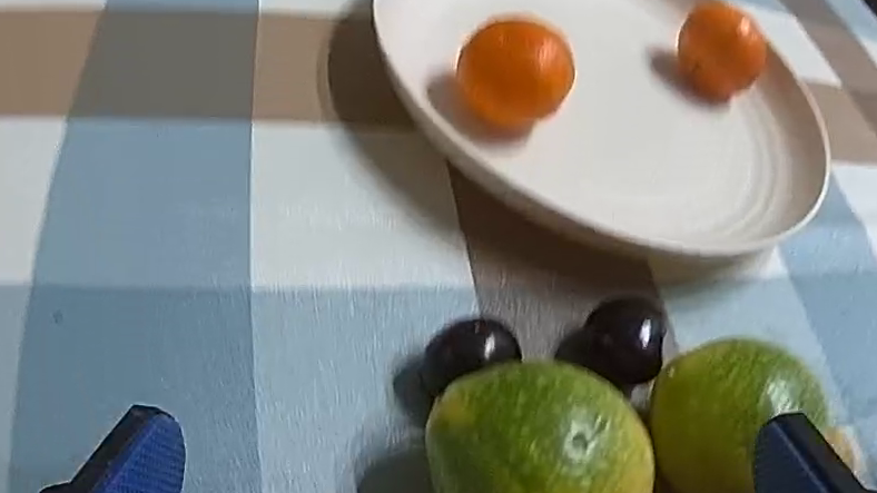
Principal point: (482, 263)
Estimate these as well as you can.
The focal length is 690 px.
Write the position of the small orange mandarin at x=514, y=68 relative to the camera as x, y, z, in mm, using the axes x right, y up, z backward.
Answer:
[15, 48, -221]
